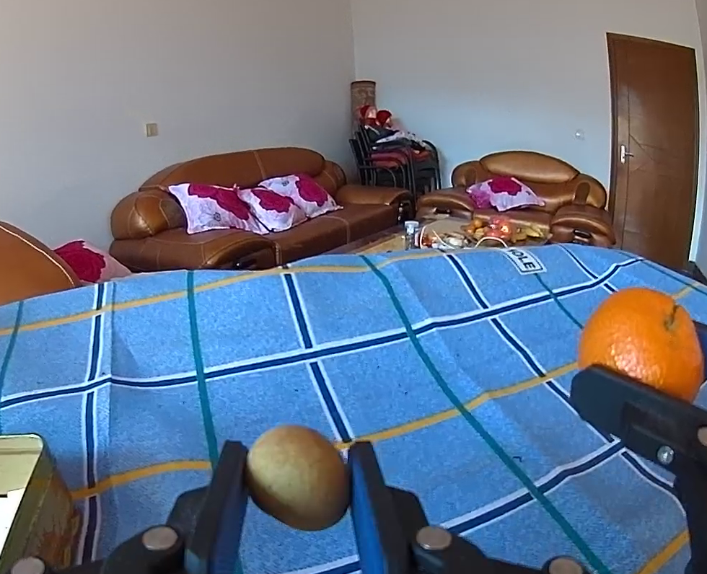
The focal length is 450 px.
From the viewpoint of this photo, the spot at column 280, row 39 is 11 feet away.
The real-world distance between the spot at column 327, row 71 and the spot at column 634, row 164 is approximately 10 feet.
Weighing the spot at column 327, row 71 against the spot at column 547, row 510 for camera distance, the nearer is the spot at column 547, row 510.
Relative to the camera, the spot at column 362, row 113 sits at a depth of 13 feet.
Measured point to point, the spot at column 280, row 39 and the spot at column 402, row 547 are 13 feet apart.
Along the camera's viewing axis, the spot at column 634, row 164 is 11 feet out.
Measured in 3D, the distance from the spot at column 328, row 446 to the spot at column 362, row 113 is 14 feet.
